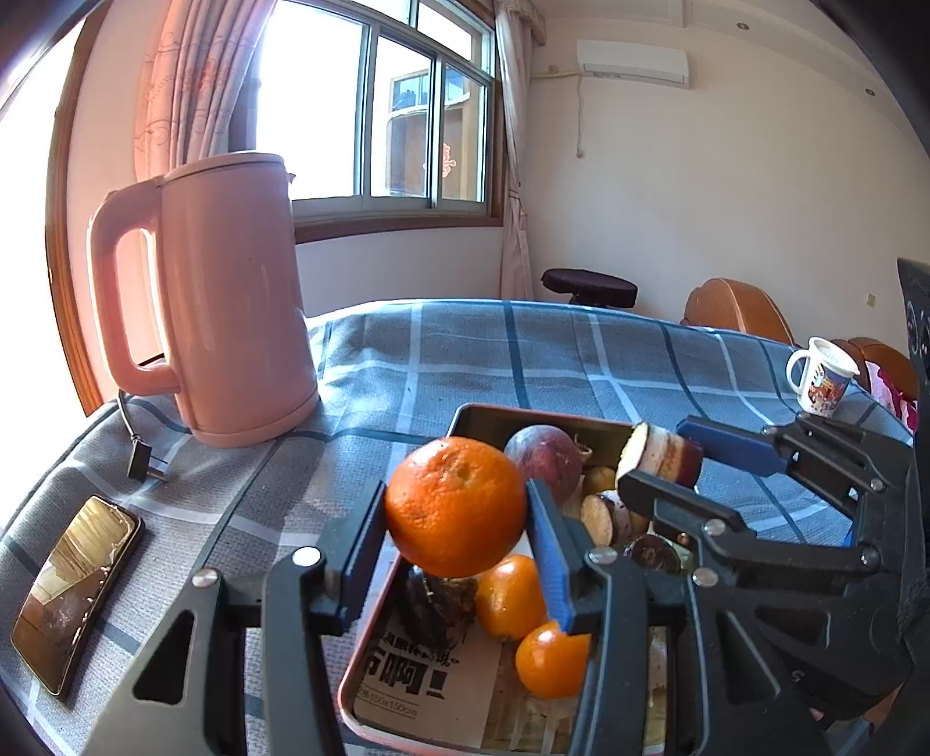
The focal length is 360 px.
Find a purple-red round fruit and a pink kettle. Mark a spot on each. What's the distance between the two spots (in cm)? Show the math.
Purple-red round fruit: at (544, 452), depth ≈ 19.0 cm
Pink kettle: at (237, 366), depth ≈ 23.7 cm
Offset across the image ≈ 22.3 cm
Depth offset = 23.7 − 19.0 = 4.7 cm
Total distance = √(offset across the image² + depth offset²) = √(22.3² + 4.7²) = 22.8 cm
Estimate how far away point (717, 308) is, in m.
1.247
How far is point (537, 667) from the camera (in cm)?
10.2
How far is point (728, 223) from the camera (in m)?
1.608
